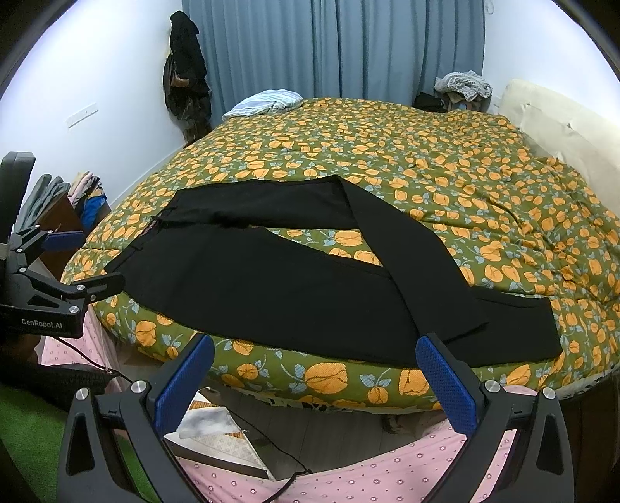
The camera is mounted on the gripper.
**Question:** The pants @ (271,286) is how far from the camera? (Unit: centimeters)
**Answer:** 36.9 centimetres

**Question:** Is the surface at (242,96) in excess of 330 centimetres from the lens?
**Answer:** no

**Question:** does the surface at (434,445) sit further than 8 centimetres away from the lens
**Answer:** yes

